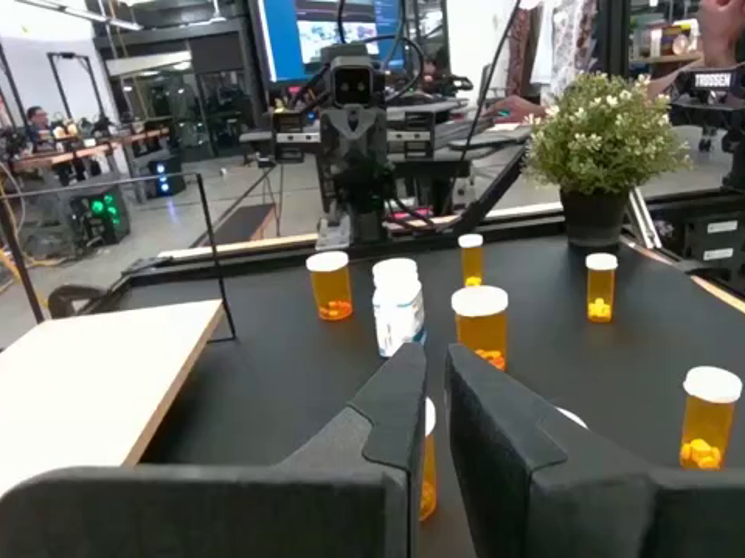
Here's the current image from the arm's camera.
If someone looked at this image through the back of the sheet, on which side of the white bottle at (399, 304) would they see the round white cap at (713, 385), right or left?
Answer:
Left.
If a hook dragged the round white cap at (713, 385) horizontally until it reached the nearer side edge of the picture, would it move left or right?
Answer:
Right.
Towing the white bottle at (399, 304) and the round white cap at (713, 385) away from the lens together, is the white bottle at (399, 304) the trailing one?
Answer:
No.
